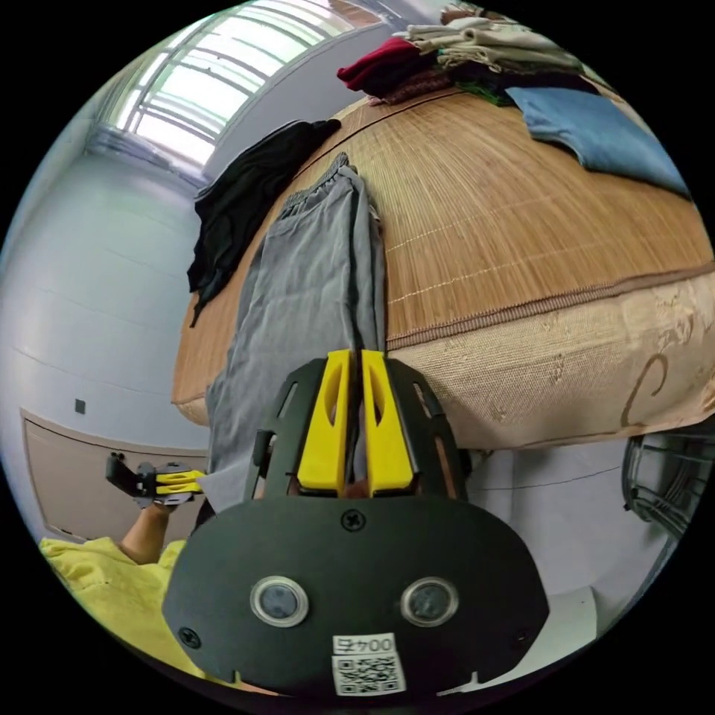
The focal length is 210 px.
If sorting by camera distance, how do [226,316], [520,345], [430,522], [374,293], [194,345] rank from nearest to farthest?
1. [430,522]
2. [520,345]
3. [374,293]
4. [226,316]
5. [194,345]

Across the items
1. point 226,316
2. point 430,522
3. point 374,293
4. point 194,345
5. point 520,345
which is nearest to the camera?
point 430,522

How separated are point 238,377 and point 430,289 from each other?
0.991 feet

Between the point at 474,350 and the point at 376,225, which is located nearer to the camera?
the point at 474,350

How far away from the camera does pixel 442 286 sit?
0.518 ft

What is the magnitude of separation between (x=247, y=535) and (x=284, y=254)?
15.05 inches

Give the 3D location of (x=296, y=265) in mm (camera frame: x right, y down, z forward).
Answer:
(-91, -148, 287)

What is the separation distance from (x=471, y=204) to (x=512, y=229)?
0.184ft

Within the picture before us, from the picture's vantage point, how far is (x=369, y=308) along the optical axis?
0.188m

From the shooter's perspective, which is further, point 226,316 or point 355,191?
point 226,316

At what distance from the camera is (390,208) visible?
22.3 cm

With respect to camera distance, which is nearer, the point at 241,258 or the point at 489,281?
the point at 489,281

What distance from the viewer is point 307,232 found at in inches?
11.77

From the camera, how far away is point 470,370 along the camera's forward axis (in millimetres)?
133

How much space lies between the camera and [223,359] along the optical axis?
454mm

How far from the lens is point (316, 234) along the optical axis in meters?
0.280

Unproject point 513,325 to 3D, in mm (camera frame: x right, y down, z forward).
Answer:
(109, -26, 118)

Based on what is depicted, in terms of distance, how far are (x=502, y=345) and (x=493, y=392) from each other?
3.3cm

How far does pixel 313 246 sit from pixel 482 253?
231mm

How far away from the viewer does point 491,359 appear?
0.125 m

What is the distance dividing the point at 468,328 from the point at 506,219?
11.9cm

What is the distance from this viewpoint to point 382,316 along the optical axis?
7.20 inches

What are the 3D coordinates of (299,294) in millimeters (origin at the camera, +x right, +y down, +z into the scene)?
(-77, -93, 265)
